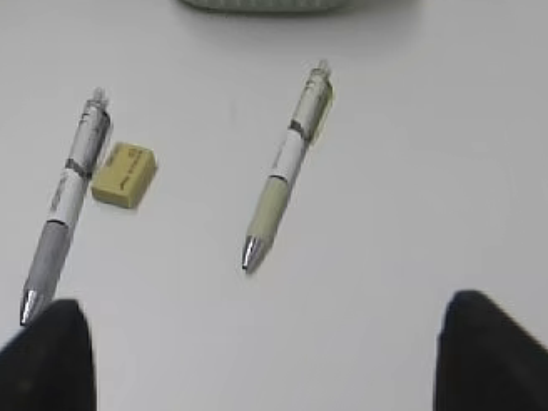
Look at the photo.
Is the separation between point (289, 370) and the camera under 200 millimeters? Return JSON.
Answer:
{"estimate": false}
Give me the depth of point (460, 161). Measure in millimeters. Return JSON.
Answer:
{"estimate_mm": 431}
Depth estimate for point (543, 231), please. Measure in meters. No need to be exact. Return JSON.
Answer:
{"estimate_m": 0.41}
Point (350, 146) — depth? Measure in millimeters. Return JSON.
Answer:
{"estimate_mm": 437}
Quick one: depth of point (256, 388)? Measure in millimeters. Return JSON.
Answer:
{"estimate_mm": 356}
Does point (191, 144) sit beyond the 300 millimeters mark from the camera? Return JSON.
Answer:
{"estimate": true}
